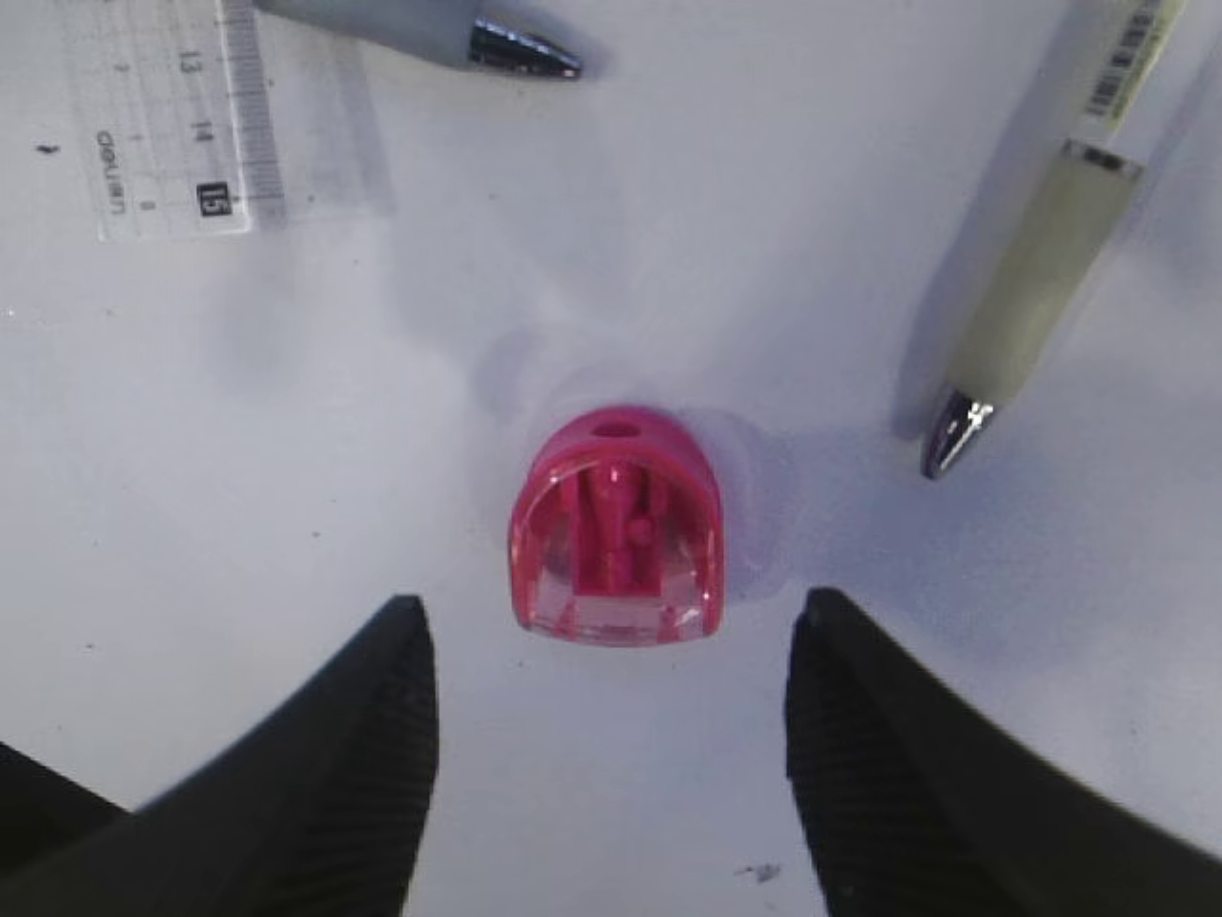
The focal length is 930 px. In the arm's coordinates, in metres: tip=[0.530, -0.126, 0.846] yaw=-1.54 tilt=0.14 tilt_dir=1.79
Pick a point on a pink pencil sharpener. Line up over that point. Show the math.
Pink pencil sharpener: at (615, 526)
Spot straight below the gripper: (630, 488)
Gap right in the image: about -0.002 m
Gap up in the image: about -0.008 m
Image right, in the arm's axes = (cos(yaw), sin(yaw)) = (cos(-1.54), sin(-1.54)) = (0.031, -1.000)
Image up, in the arm's axes = (-sin(yaw), cos(yaw)) = (1.000, 0.031)
Move = gap right * image right + gap up * image up = -0.002 * (0.031, -1.000) + (-0.008) * (1.000, 0.031) = (-0.008, 0.002) m
Target = tip + move = (0.530, -0.126) + (-0.008, 0.002) = (0.522, -0.124) m
Distance to move = sqrt((-0.008)^2 + 0.002^2) = 0.008 m
Already lined up (within 0.02 m)? 0.008 < 0.02, so yes
